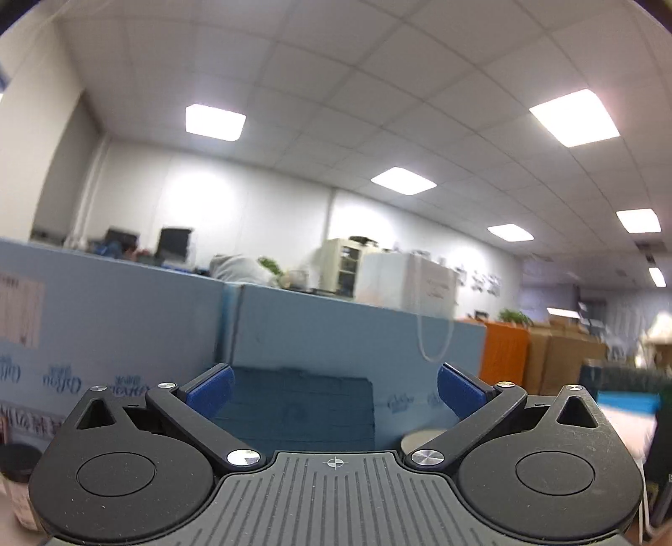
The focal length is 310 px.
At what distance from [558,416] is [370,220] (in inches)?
179.88

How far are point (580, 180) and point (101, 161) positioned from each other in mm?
5657

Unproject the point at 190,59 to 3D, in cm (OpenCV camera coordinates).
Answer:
(-115.5, -182.2, 177.1)

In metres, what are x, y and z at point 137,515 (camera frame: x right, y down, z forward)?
(-0.036, 0.040, 0.037)

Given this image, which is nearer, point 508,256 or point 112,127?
point 112,127

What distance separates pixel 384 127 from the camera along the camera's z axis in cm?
258.3

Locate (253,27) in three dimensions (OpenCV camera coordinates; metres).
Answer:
(-0.556, -1.737, 1.480)

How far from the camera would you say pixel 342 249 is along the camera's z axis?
4.02m

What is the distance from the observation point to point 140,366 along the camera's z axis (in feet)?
0.98

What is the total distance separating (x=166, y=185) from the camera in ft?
11.19

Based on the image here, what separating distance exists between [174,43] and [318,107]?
54.47 inches

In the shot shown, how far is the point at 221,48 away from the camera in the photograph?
1.68m

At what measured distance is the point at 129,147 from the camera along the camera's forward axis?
3182mm

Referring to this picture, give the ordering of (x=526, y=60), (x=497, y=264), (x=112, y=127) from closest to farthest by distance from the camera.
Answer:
(x=526, y=60)
(x=112, y=127)
(x=497, y=264)

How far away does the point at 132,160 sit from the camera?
321.6 centimetres

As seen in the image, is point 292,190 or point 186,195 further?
point 292,190

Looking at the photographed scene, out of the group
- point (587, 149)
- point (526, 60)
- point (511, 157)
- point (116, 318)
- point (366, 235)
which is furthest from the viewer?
point (366, 235)

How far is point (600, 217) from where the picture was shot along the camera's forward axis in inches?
115.31

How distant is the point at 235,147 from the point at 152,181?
46.48 inches

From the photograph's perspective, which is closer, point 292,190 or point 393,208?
point 292,190

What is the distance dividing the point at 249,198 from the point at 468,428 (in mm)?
4130

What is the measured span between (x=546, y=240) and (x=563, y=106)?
345.8cm

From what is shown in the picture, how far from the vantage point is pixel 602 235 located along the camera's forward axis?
133.60 inches
